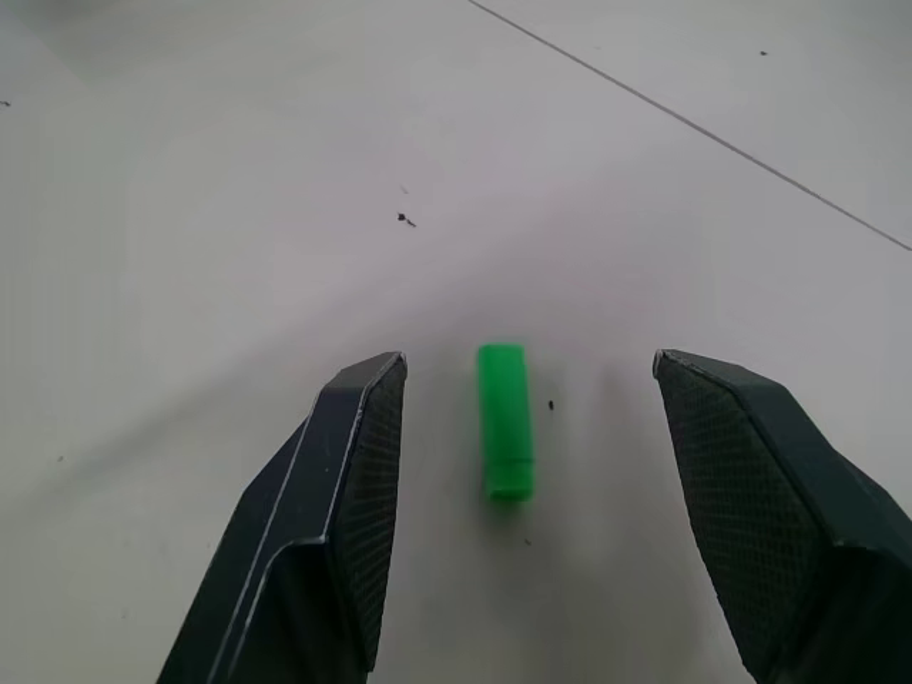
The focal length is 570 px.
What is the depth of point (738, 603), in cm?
7.3
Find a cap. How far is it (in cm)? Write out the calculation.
Pixel: (506, 418)
Endpoints: (502, 344), (510, 504)
Span in pixels = sqrt((510 - 502)^2 + (504 - 344)^2) = 160 px
Actual span ≈ 3.2 cm
Distance from the camera = focal length * actual span / span in pixels = 570 * 3.2 / 160 = 11.4 cm
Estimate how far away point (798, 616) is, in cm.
6.1
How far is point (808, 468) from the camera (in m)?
0.06
